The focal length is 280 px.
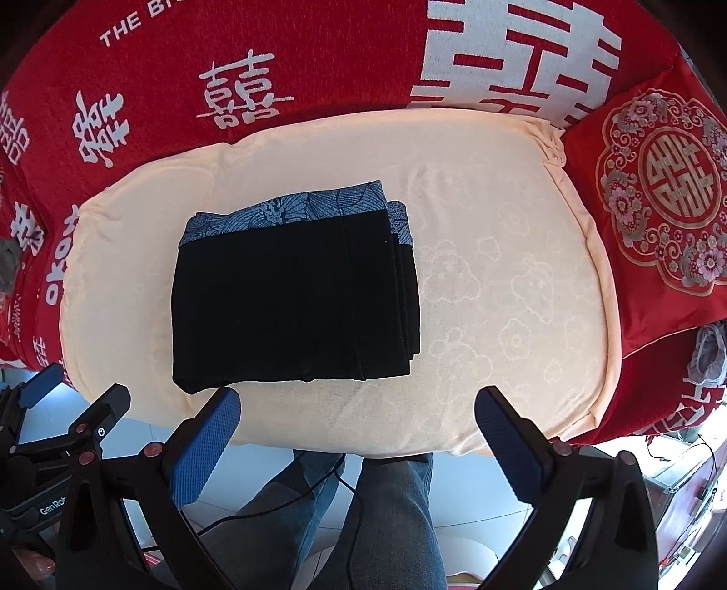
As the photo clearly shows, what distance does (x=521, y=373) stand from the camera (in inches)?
11.69

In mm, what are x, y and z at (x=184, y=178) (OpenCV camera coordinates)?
(-323, -245, 412)

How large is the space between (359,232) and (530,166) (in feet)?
1.037

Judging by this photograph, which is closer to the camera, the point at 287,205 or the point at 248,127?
the point at 287,205

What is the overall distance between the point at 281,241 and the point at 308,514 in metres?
0.423

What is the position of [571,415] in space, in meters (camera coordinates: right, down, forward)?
(0.311, 0.154, 0.299)

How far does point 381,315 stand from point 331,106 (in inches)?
13.47

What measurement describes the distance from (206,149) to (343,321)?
44.7cm

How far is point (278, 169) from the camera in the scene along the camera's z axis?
380 millimetres

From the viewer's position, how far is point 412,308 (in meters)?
0.270

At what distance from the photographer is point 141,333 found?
0.365m

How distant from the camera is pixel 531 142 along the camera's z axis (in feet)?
1.132

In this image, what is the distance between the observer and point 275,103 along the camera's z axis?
0.337 m

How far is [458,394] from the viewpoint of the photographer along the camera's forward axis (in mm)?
306

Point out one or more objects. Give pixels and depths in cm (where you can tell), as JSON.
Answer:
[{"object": "cushion", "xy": [523, 272], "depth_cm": 30.8}, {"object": "red embroidered pillow", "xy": [659, 191]}]

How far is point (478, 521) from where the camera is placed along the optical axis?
0.820 meters
